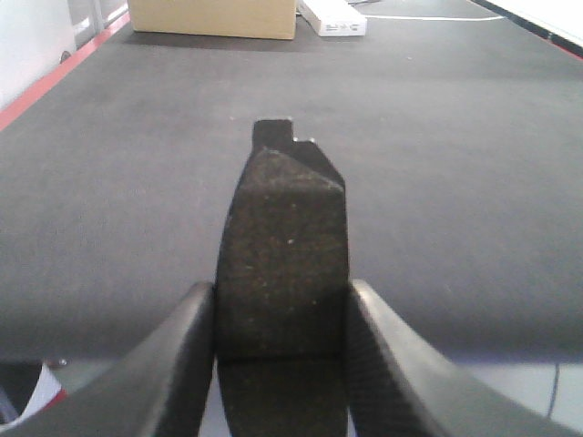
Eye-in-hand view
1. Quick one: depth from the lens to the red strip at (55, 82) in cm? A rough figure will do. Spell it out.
Ninety-one centimetres.
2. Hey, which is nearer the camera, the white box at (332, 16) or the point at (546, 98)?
The point at (546, 98).
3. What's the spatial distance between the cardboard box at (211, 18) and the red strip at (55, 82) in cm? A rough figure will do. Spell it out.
Forty-eight centimetres.
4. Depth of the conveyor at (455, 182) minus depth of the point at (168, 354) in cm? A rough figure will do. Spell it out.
Fifty-five centimetres.
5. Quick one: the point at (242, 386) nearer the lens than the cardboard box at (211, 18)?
Yes.
